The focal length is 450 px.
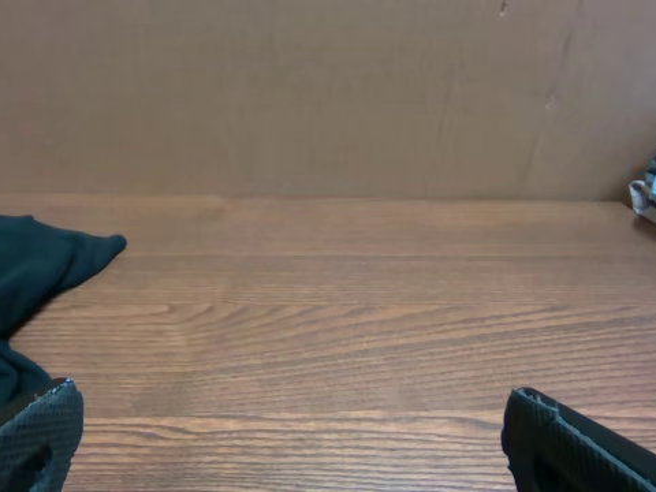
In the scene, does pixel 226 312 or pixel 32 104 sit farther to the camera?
pixel 32 104

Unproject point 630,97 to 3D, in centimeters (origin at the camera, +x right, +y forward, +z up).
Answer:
(40.5, 62.2, 19.9)

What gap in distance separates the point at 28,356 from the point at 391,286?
1.055 ft

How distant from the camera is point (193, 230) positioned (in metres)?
0.517

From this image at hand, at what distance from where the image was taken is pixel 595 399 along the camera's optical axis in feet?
1.112

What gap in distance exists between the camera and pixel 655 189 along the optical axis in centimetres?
58.0

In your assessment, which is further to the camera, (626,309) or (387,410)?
(626,309)

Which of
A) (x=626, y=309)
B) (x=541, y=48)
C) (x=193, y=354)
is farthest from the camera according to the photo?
(x=541, y=48)

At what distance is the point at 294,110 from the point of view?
22.10 inches

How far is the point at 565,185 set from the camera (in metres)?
0.678

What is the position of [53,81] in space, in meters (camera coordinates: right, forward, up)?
(-0.328, 0.505, 0.197)

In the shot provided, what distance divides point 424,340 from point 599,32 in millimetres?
467

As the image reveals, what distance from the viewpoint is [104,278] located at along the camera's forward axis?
419 mm

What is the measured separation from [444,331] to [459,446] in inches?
4.57

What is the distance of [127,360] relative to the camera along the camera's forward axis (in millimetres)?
329

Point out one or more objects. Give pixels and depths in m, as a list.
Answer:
- brown cardboard wall [268,96]: 0.548 m

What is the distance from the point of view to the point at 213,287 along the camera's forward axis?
0.421 meters

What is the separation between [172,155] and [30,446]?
54.4 cm
